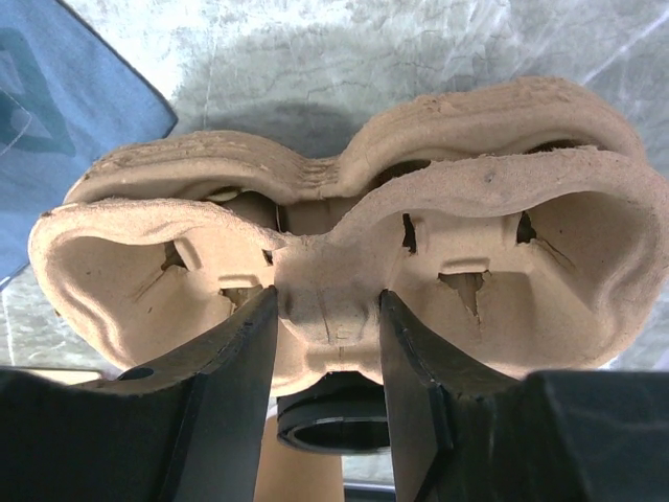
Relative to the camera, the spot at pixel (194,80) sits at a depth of 17.8 centimetres.
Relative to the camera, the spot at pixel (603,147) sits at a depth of 11.9 centimetres.
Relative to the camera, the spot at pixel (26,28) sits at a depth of 16.5 centimetres.
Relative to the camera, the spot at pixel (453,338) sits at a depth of 16.5 centimetres.
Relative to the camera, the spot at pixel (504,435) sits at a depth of 3.7 centimetres.
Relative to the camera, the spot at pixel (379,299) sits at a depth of 14.2 centimetres.
